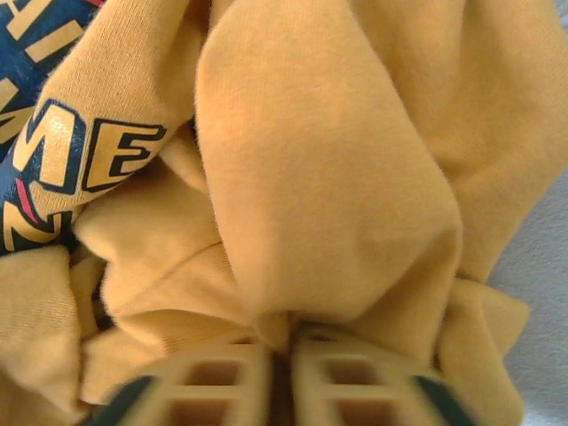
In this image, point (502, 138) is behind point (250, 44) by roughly 0.020 m.
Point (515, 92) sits 0.082 m from the camera.
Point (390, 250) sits 0.074 m from the camera.
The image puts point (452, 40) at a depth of 0.082 m.
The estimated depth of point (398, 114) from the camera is 0.069 m.
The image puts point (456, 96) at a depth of 0.087 m.
